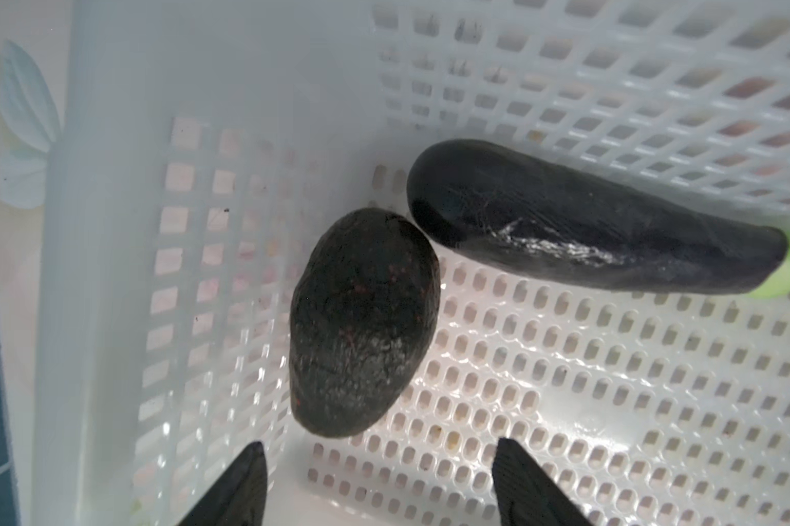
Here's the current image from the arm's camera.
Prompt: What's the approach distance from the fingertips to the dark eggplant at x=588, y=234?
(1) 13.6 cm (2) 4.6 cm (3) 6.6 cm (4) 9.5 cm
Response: 2

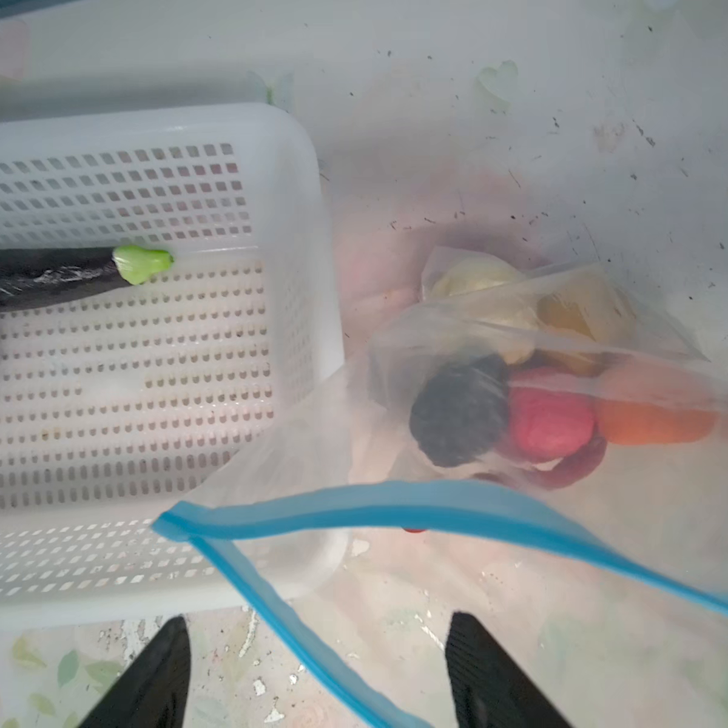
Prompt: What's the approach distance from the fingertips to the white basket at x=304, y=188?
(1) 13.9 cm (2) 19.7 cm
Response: 2

